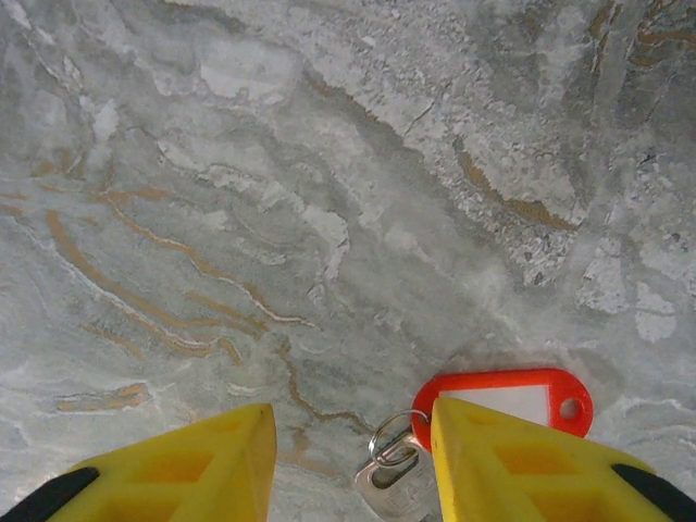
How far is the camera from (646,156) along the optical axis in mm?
110

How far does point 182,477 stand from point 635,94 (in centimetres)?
13.6

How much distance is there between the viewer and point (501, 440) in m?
0.071

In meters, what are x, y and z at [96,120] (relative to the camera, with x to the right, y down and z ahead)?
(-0.063, -0.035, 0.104)

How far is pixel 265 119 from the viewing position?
0.347 feet

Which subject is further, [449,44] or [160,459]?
[449,44]

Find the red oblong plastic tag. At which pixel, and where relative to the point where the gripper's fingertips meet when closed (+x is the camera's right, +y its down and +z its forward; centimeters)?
[511, 394], offset (4.3, 0.0, 2.1)

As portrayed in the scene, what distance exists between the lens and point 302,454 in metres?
0.114

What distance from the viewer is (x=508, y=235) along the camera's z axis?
0.111 meters

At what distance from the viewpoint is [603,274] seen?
0.113m

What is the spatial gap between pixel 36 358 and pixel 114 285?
28 mm

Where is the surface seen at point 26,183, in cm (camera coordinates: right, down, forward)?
(-8.1, -2.0, 10.5)

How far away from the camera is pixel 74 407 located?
0.361 ft

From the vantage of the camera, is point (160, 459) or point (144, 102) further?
point (144, 102)

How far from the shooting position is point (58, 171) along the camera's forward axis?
10.5 centimetres

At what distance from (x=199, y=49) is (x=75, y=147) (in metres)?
0.039

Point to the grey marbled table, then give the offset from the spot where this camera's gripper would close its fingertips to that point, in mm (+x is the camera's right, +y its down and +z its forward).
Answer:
(218, 163), offset (-34, -60, 13)
